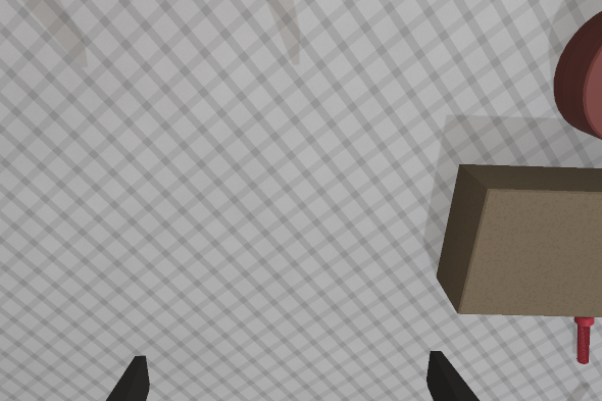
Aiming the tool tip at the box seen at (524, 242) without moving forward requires 4 inches to the right and 0 inches up.
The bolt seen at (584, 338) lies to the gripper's right.
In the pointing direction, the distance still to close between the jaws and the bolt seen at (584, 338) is 4 inches.
